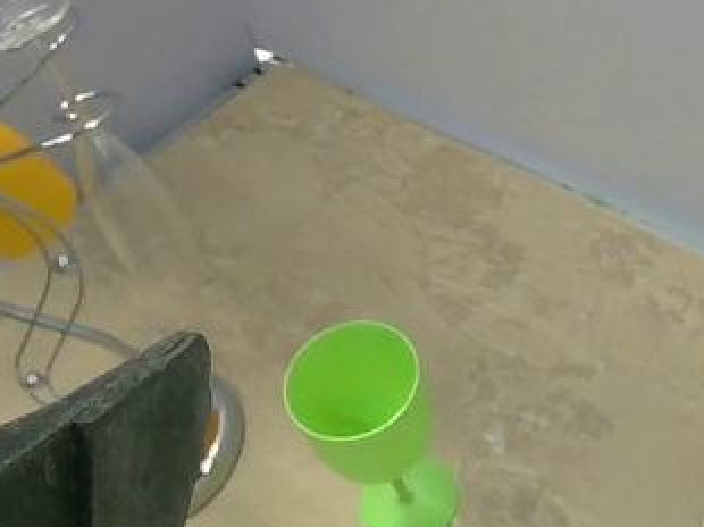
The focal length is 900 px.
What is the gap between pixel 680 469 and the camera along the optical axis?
61.7 cm

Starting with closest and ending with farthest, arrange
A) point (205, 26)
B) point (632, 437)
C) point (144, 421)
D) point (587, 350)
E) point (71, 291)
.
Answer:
point (144, 421)
point (632, 437)
point (587, 350)
point (71, 291)
point (205, 26)

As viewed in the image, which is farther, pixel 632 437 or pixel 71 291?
pixel 71 291

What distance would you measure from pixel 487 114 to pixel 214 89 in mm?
390

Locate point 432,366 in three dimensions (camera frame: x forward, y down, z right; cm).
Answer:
(73.3, 8.5, 6.8)

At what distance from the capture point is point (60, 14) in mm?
543

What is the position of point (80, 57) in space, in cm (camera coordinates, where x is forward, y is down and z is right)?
(98.0, -21.8, -28.3)

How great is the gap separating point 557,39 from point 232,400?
15.89 inches

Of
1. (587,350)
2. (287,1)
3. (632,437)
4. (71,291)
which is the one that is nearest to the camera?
(632,437)

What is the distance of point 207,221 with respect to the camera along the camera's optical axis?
0.92 m

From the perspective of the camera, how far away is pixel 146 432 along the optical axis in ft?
0.42

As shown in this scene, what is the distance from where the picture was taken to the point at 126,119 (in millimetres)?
1049

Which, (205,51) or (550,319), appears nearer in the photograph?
(550,319)

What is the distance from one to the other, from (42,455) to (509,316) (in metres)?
0.67

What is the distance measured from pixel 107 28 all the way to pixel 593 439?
2.203 feet

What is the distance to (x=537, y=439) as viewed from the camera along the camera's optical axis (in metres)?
0.66

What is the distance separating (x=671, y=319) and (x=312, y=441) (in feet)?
1.10

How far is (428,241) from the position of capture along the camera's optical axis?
827 millimetres

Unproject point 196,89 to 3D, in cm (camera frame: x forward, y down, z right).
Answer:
(109.7, -20.9, -18.3)

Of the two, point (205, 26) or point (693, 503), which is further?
point (205, 26)

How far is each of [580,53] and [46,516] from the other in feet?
2.27

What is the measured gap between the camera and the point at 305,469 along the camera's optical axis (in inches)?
27.58

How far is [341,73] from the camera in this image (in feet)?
3.33
